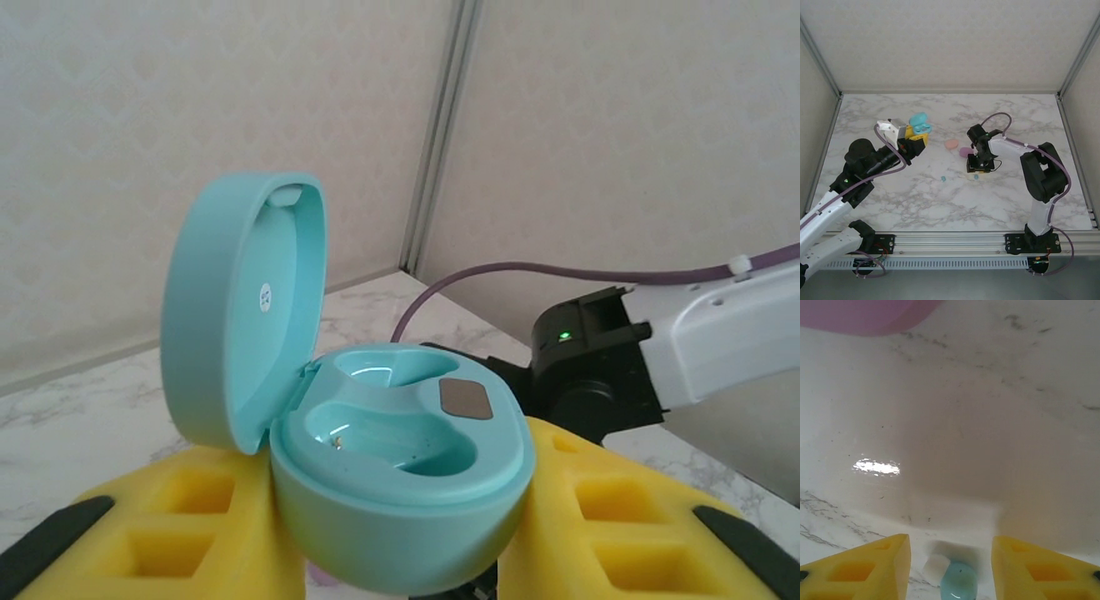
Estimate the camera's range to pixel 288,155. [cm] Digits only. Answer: 68.2
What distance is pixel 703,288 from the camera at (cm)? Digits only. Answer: 25.9
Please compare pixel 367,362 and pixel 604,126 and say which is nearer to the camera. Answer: pixel 367,362
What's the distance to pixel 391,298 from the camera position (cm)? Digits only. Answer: 86.0
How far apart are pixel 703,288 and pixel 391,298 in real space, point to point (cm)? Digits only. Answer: 62.5
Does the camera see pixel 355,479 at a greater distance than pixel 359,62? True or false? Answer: False.
